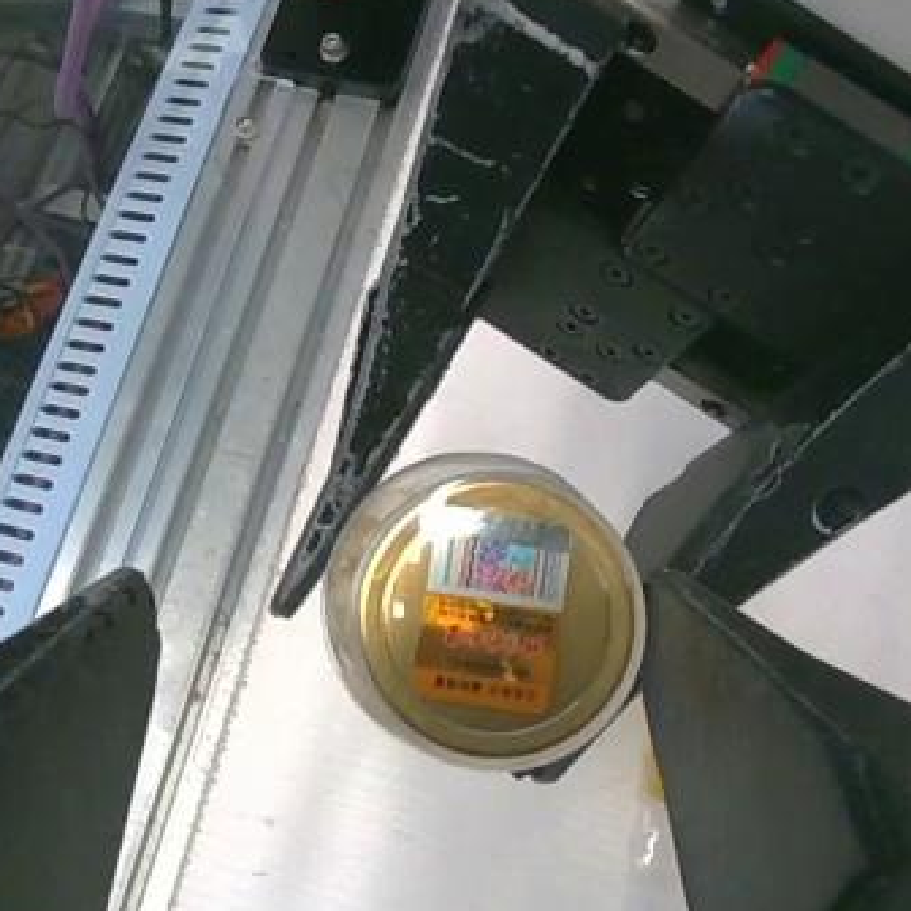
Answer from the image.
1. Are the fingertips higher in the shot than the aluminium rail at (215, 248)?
No.
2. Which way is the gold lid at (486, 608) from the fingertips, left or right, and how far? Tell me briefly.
1.2 centimetres to the right or so.
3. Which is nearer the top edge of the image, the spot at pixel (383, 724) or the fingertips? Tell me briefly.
The fingertips are closer to the top edge than the spot at pixel (383, 724).
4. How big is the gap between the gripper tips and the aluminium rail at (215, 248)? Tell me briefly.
35.5 centimetres.
